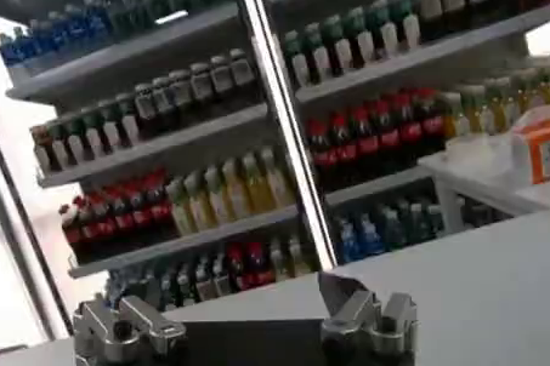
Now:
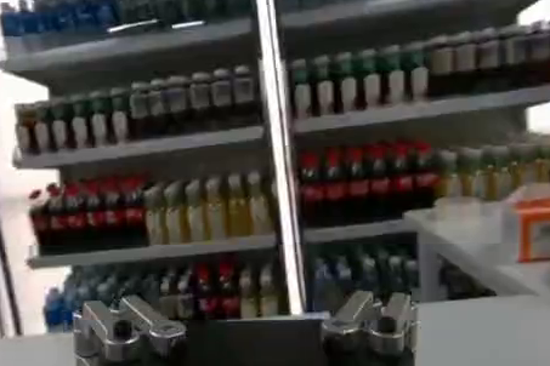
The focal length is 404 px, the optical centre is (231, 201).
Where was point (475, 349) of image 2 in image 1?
[497, 265]
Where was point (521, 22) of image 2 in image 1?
out of view
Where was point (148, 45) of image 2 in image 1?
[143, 46]
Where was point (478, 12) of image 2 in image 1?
out of view
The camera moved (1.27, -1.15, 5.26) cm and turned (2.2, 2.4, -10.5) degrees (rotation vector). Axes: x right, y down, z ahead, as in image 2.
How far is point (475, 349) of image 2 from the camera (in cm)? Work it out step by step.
In image 1: (497, 265)
Lens distortion: small
Corrected for the turn = (497, 265) rotated by (-2.2, -2.4, 10.5) degrees = (459, 324)
Disparity in y = 324 - 349 = -25 px
Pixels from centre = 324 - 201 = 123 px
Depth = (focal length * move down - pixels from centre * move ahead) / disparity = (404 * (-1.15) - 123 * 5.26) / (-25) = (-464.6 - 646.98) / (-25) = -1111.58 / (-25) = 44.5 cm
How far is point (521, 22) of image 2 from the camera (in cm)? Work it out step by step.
In image 1: out of view, so can't triangulate
Depth: about 147.3 cm
